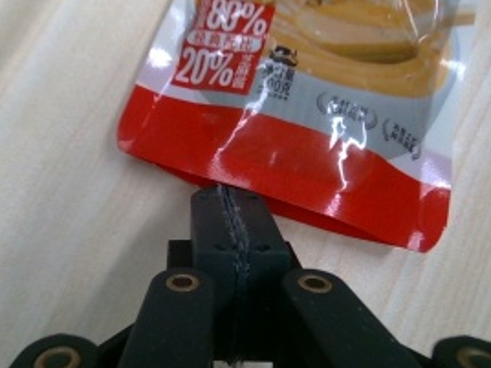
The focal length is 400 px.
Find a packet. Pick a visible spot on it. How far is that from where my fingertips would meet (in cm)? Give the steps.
Where the fingertips would meet: pixel (222, 220), depth ≈ 11.4 cm
Packet: pixel (292, 103), depth ≈ 10.4 cm
Forward = object depth - fingertip depth = 10.4 - 11.4 = -1.0 cm
Right of the fingertips ≈ 1.7 cm
Down from the fingertips ≈ -3.1 cm
Straight-line distance = √(forward² + right² + down²) = √((-1.0)² + 1.7² + (-3.1)²) = 3.7 cm
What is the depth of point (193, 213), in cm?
8.7
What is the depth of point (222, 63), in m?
0.108
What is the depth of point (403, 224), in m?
0.104
